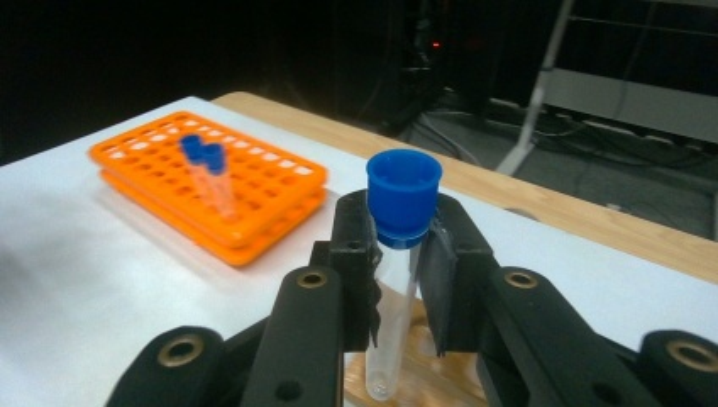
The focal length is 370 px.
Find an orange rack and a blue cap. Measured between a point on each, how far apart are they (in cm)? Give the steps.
Orange rack: at (278, 180), depth ≈ 34.6 cm
Blue cap: at (402, 170), depth ≈ 7.6 cm
Difference across the image ≈ 8.5 cm
Depth difference = 34.6 - 7.6 = 27.0 cm
Straight-line distance = √(difference across the image² + depth difference²) = √(8.5² + 27.0²) = 28.3 cm
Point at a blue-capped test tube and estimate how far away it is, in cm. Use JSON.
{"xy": [215, 160], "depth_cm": 25.6}
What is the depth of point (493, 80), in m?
1.54
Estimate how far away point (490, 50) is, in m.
1.56
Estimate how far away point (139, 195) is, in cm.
36.9
